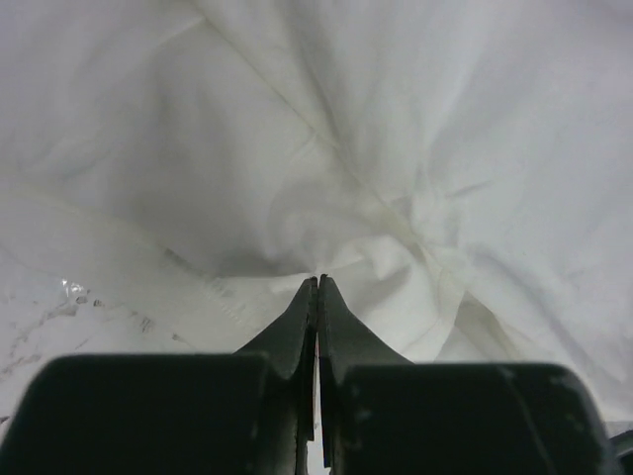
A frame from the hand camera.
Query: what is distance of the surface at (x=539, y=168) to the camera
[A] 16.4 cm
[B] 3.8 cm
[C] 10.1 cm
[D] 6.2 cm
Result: A
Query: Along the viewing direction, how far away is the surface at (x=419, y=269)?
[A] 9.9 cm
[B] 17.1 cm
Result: B
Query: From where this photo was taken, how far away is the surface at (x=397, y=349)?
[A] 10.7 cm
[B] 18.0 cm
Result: B
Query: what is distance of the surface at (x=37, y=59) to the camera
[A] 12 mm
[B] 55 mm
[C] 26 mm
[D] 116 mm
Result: D
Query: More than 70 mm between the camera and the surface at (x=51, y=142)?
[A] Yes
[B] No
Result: A
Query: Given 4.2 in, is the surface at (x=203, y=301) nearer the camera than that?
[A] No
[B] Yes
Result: A
